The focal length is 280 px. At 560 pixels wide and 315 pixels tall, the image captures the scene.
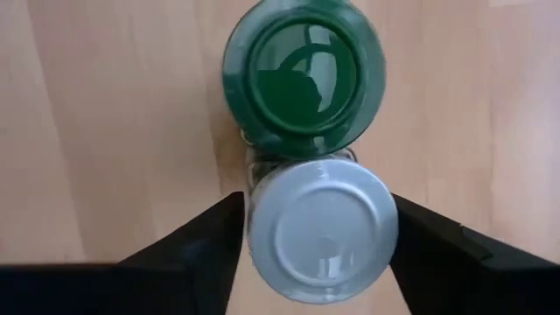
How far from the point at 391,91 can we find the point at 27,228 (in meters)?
0.252

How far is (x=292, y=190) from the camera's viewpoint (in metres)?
0.080

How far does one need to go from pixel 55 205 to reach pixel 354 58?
7.91 inches

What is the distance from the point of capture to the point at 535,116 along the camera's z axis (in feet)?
0.662

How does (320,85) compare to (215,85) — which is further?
(215,85)

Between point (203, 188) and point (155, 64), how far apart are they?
8.3cm

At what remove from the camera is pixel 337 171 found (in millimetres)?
80

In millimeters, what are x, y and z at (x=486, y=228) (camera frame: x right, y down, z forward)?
(155, 53, 212)

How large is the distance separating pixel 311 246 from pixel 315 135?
32 millimetres

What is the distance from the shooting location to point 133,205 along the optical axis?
183mm

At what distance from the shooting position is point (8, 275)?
0.035m

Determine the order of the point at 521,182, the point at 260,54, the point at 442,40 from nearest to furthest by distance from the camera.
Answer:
the point at 260,54 → the point at 442,40 → the point at 521,182

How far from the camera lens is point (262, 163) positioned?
3.89 inches

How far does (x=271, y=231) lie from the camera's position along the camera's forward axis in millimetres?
80

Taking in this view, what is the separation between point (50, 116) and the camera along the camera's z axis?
0.561ft

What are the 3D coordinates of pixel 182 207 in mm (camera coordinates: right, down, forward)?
(-65, 33, 186)

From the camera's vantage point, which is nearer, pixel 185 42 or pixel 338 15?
pixel 338 15

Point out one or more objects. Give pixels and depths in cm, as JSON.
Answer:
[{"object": "green-lid jar", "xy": [302, 77], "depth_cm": 7.7}, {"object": "silver-lid jar", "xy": [323, 229], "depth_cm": 8.2}]
